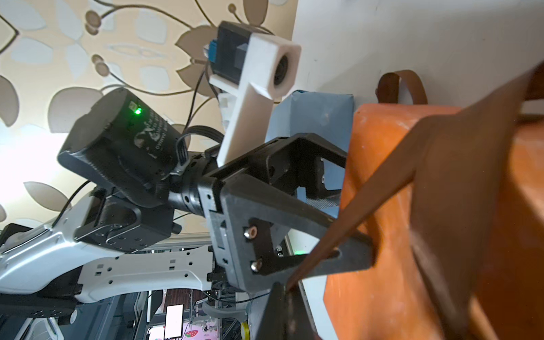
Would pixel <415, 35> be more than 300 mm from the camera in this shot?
No

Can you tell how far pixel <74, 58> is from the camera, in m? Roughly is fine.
About 0.52 m

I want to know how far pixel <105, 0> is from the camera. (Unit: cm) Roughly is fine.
About 48 cm

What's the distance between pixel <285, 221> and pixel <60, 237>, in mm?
About 284 mm

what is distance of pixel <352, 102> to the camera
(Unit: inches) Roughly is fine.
About 10 in

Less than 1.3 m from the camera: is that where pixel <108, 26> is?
Yes

